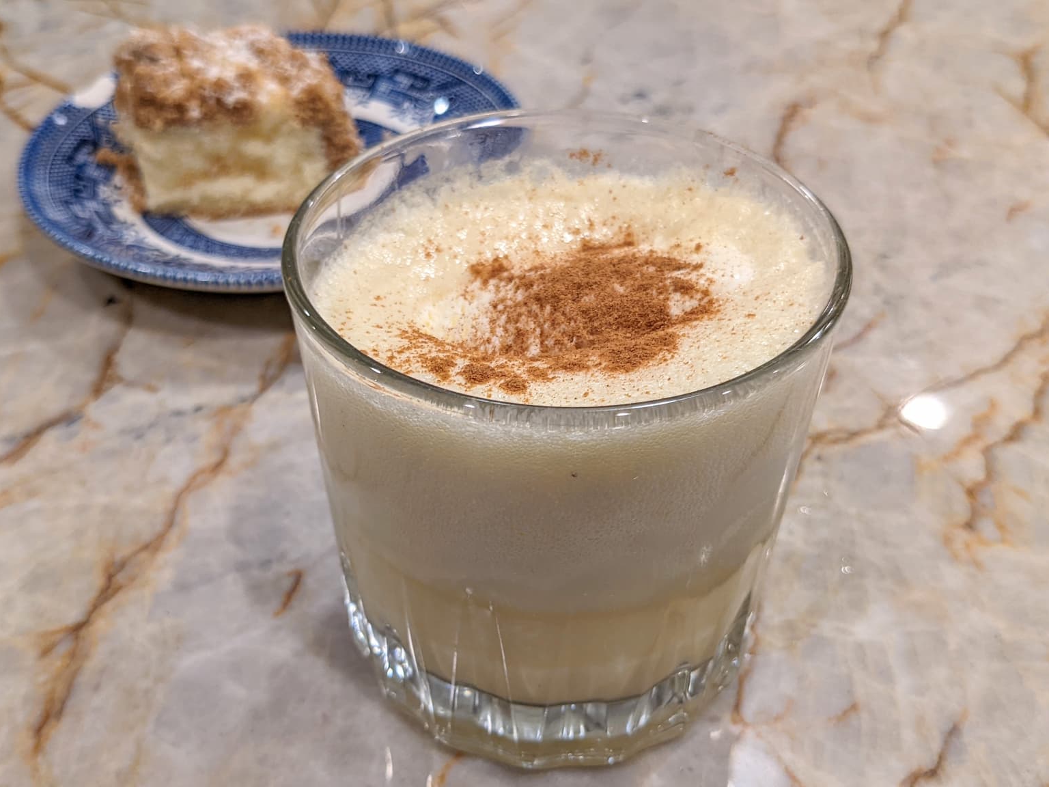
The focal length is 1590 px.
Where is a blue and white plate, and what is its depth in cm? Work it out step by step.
Location: (240, 242)
Endpoints: (43, 230), (487, 74)
Apparent size = √((487 − 43)² + (230 − 74)²) = 471 px
Real size ≈ 12.6 cm
Depth = focal length × real size / apparent size = 1590 × 12.6 / 471 = 42.5 cm
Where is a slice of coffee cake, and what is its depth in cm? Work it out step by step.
Location: (227, 121)
Endpoints: (115, 106), (359, 141)
Apparent size = √((359 − 115)² + (141 − 106)²) = 246 px
Real size ≈ 6.7 cm
Depth = focal length × real size / apparent size = 1590 × 6.7 / 246 = 43.3 cm
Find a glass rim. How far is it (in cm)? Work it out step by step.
Location: (524, 408)
Endpoints: (281, 261), (851, 269)
Apparent size = √((851 − 281)² + (269 − 261)²) = 570 px
Real size ≈ 8.4 cm
Depth = focal length × real size / apparent size = 1590 × 8.4 / 570 = 23.4 cm
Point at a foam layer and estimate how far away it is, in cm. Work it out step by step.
Location: (538, 237)
Endpoints: (319, 274), (828, 283)
Apparent size = √((828 − 319)² + (283 − 274)²) = 509 px
Real size ≈ 8.5 cm
Depth = focal length × real size / apparent size = 1590 × 8.5 / 509 = 26.6 cm
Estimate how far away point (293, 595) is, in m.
0.30
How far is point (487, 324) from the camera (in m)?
0.26
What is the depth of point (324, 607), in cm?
30.1
